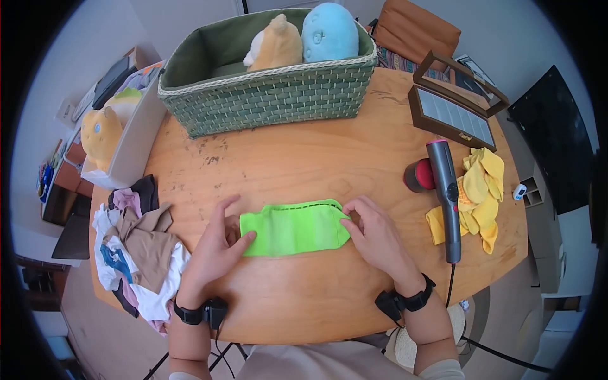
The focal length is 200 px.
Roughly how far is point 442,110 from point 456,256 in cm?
36.0

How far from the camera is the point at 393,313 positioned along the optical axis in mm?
280

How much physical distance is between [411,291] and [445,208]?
0.167 m

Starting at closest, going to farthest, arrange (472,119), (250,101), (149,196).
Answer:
1. (250,101)
2. (149,196)
3. (472,119)

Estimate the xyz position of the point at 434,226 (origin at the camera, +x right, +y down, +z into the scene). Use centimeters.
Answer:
(26.4, 5.9, 34.3)

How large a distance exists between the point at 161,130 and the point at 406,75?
0.759 meters

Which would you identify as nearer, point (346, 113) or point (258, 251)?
point (258, 251)

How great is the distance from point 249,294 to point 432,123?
55.3 cm

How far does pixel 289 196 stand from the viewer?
1.195ft

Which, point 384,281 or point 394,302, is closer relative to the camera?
point 394,302

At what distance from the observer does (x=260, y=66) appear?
28.8 cm

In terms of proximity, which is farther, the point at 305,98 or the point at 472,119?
the point at 472,119

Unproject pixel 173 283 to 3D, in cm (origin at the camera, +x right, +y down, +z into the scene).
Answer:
(-28.0, 17.6, 30.4)

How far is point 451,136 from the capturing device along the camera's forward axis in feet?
1.251

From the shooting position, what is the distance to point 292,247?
0.326 meters

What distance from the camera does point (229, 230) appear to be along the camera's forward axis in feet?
1.038

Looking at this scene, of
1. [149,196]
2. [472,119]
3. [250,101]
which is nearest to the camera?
[250,101]

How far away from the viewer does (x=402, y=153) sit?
1.273ft

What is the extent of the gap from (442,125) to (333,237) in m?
0.384

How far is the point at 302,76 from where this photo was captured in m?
0.267

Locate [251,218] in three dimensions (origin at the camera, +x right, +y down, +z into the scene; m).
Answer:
(-0.095, 0.033, 0.313)

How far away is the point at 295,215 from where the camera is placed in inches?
13.52

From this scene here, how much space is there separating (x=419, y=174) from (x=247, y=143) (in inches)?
14.02
